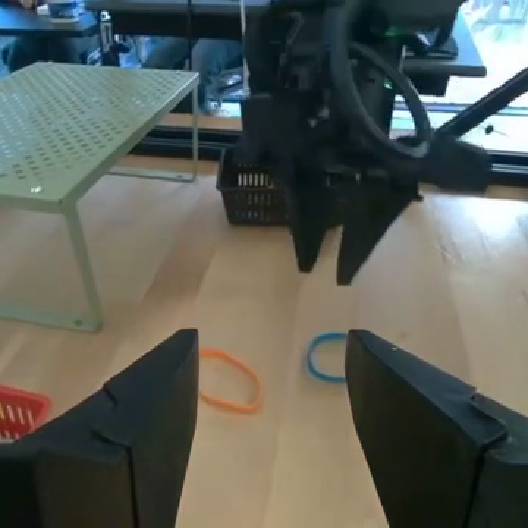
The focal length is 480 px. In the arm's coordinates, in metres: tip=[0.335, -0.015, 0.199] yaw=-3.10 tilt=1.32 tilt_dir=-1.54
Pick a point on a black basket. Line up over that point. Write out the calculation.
Black basket: at (254, 200)
Where the gripper would land: below the image
Error right in the image: about 0.021 m
Error up in the image: about 0.384 m
Image right, in the arm's axes = (cos(yaw), sin(yaw)) = (cos(-3.10), sin(-3.10)) = (-0.999, -0.042)
Image up, in the arm's axes = (-sin(yaw), cos(yaw)) = (0.042, -0.999)
Move = error right * image right + error up * image up = 0.021 * (-0.999, -0.042) + 0.384 * (0.042, -0.999) = (-0.005, -0.384) m
New position = tip + move = (0.335, -0.015) + (-0.005, -0.384) = (0.330, -0.399) m
Distance to move = sqrt((-0.005)^2 + (-0.384)^2) = 0.384 m
Lined up before moving (within 0.02 m)? 0.384 >= 0.02, so no
